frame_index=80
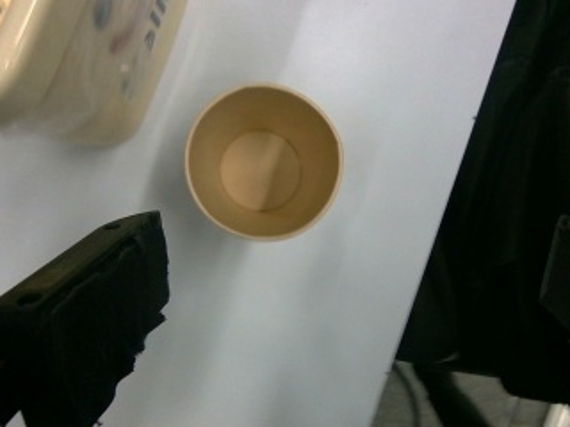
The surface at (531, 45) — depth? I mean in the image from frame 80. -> ~10.3 in
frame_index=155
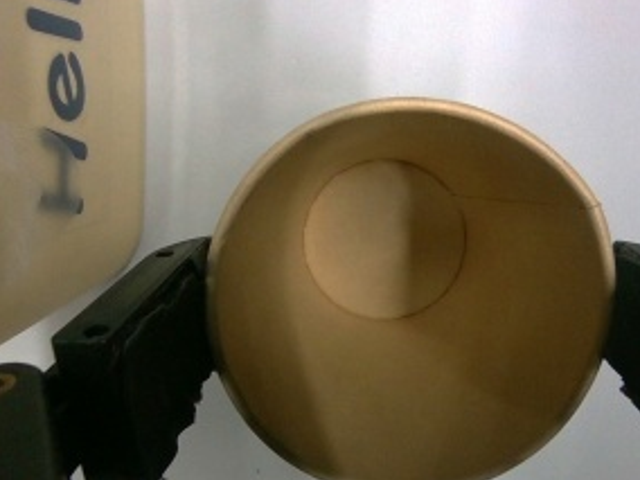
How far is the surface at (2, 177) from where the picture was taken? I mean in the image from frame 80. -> ~9.8 in
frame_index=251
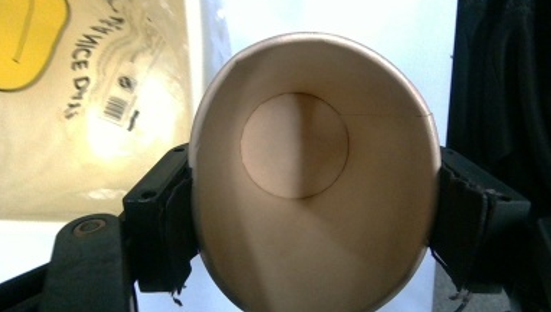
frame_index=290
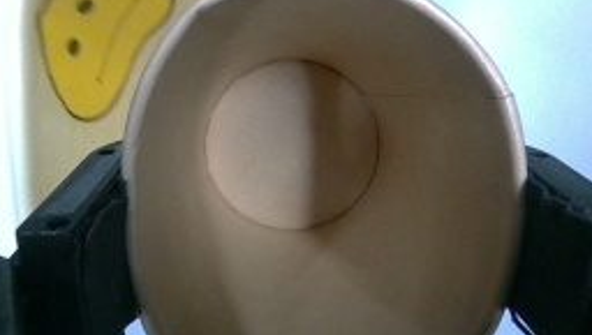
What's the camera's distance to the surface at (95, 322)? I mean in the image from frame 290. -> ~2.7 in
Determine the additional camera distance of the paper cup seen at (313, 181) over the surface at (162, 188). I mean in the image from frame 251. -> ~3.0 in
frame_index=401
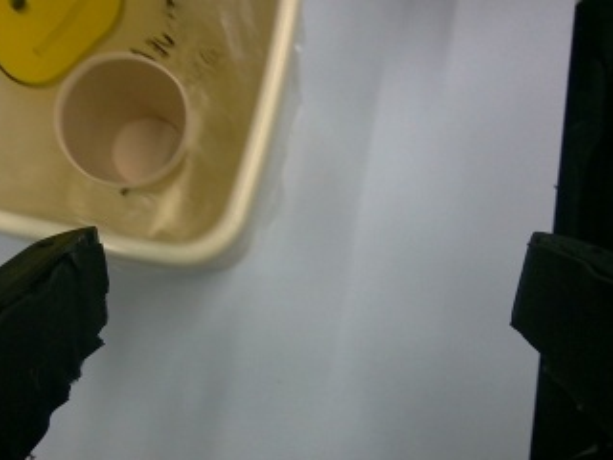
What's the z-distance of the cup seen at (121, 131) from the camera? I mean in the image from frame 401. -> ~11.3 in
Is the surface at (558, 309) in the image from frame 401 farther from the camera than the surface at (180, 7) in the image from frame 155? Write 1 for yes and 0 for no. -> 0
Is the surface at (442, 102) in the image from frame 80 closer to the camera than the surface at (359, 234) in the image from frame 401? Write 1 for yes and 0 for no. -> 1
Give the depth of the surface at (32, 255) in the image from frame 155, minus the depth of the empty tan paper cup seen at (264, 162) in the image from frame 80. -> -6.0 in
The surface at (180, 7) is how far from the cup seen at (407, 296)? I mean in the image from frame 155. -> ~4.6 in
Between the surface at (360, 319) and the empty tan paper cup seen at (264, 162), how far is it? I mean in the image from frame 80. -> ~5.1 in
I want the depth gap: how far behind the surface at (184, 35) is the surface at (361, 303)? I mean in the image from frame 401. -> ~2.4 in
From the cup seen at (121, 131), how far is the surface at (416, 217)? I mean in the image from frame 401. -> ~8.8 in
